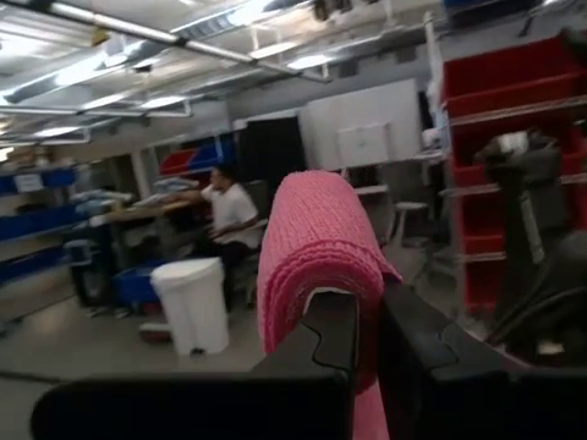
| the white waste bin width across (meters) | 0.38 |
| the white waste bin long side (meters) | 0.61 |
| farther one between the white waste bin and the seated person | seated person |
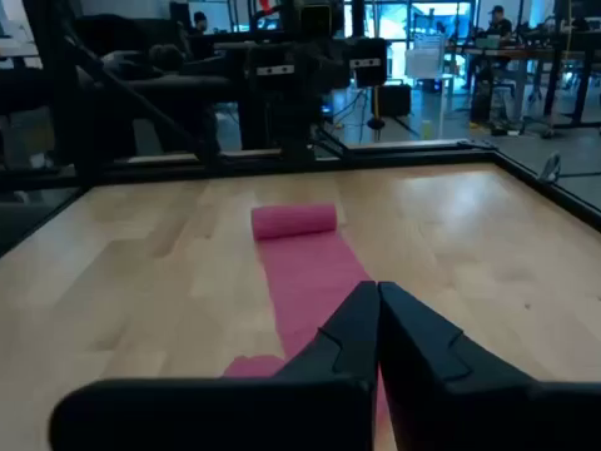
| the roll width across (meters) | 0.04 |
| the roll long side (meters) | 0.10 |
